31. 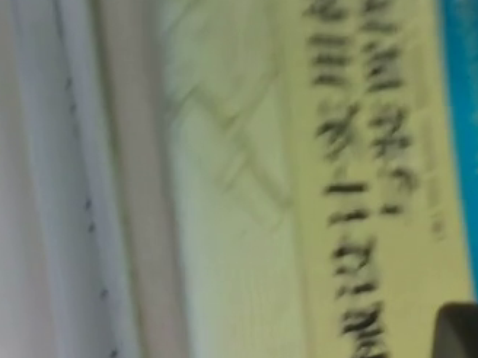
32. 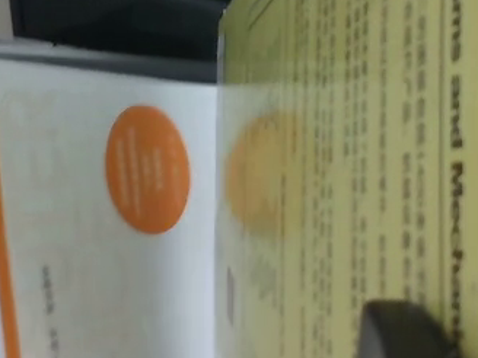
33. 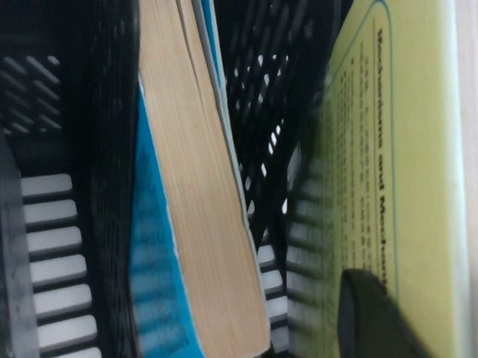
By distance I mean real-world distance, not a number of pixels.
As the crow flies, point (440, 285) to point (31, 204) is 36.9 centimeters.
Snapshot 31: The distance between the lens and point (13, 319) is 32.0 centimeters.
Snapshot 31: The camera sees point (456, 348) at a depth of 10.5 centimeters.
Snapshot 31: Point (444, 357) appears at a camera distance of 11.2 centimeters.
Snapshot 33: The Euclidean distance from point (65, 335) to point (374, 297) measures 31.3 centimeters.
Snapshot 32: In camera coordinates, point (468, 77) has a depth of 10.3 centimeters.
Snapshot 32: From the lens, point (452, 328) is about 10.6 centimeters away.
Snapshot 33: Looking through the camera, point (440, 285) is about 7.8 centimeters away.
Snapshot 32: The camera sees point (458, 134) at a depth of 10.6 centimeters.
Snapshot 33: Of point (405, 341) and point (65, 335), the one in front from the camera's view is point (405, 341).
